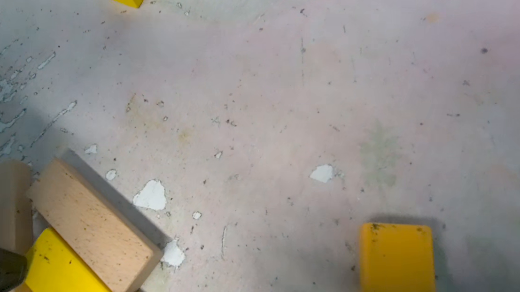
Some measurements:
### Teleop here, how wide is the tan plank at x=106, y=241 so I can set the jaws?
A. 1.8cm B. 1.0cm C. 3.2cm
C

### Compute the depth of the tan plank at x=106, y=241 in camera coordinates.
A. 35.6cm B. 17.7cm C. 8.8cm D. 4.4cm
B

